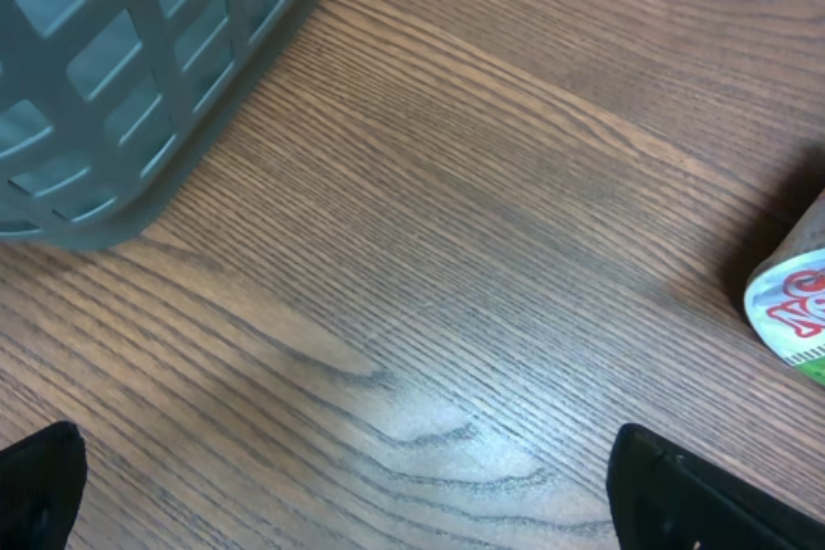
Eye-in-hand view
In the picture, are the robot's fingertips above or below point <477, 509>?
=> above
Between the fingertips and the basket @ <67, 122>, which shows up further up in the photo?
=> the basket @ <67, 122>
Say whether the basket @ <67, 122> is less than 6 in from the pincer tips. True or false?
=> true
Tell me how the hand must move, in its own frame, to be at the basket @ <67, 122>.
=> 2.7 in to the left; 2.1 in up; 2.3 in forward
